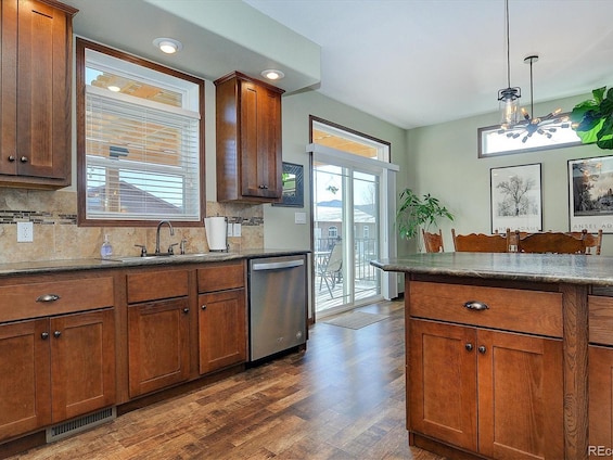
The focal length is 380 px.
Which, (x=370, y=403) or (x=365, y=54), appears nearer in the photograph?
(x=370, y=403)

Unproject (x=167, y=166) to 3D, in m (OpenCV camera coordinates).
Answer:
(-1.18, -0.54, 3.21)

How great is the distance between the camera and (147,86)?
3.13 m

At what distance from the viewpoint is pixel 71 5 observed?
2.29 metres

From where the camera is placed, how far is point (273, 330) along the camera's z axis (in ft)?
10.3

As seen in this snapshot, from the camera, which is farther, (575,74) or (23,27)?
(575,74)

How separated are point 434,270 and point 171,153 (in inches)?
97.9

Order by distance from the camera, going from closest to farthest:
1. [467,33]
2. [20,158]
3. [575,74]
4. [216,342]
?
[20,158], [216,342], [467,33], [575,74]

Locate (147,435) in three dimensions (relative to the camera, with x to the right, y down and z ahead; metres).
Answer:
(-0.87, 1.12, 2.06)

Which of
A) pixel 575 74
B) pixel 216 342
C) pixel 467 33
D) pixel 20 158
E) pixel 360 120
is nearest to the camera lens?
pixel 20 158

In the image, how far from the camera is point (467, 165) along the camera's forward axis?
5811 mm

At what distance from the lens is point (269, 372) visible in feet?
9.65

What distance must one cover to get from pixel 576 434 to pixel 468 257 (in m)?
0.98

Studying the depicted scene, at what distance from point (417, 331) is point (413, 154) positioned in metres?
5.08

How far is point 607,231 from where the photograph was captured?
15.3 ft

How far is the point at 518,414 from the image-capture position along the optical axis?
4.97 feet

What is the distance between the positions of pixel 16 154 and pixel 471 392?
2638 mm

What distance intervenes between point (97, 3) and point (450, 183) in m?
5.18

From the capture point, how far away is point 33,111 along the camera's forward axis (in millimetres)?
2179

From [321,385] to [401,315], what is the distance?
2.43 meters

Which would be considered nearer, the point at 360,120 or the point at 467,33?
the point at 467,33

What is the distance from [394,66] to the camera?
3995 millimetres

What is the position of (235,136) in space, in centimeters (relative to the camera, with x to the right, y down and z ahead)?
(-61, -82, 327)
